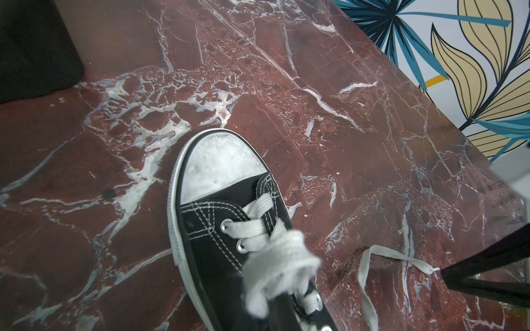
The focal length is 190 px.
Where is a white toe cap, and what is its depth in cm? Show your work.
Pixel: (218, 163)
Opposite edges: (204, 137), (224, 188)
Apparent span = √((224 - 204)² + (188 - 137)²) = 55 px
True span ≈ 4.2 cm
Distance = focal length × true span / apparent span = 190 × 4.2 / 55 = 14.5 cm
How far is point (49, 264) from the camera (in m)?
0.118
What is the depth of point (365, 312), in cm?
17.4
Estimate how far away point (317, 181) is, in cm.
21.8
